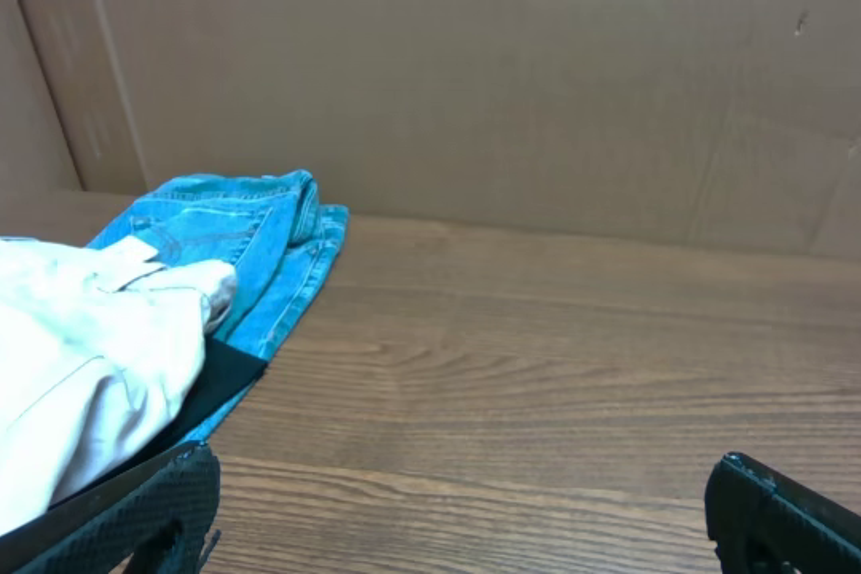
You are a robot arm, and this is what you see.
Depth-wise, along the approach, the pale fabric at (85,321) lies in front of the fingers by 21 centimetres.
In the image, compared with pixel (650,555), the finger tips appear higher.
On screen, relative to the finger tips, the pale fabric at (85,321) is higher.
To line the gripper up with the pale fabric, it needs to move 24 centimetres to the left.
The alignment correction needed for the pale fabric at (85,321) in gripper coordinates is 24 centimetres to the left and 9 centimetres down.
